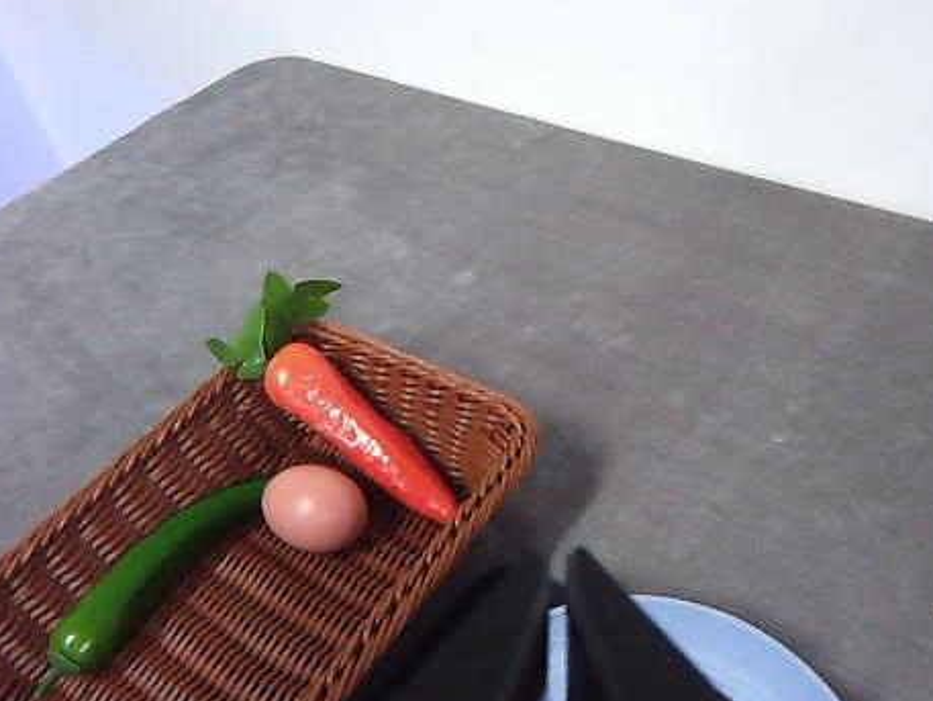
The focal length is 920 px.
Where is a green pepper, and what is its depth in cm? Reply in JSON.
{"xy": [103, 622], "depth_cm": 43.5}
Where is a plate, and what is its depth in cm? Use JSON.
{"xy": [729, 652], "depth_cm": 41.3}
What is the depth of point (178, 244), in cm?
74.4
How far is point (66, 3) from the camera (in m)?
1.154
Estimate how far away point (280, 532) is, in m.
0.469
